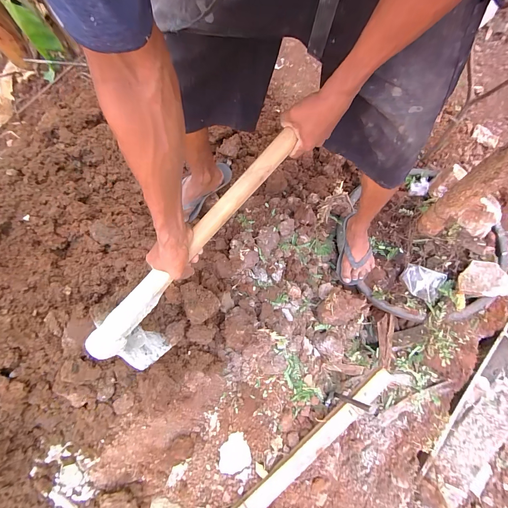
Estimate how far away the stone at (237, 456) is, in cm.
73.6
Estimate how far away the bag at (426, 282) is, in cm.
85.3
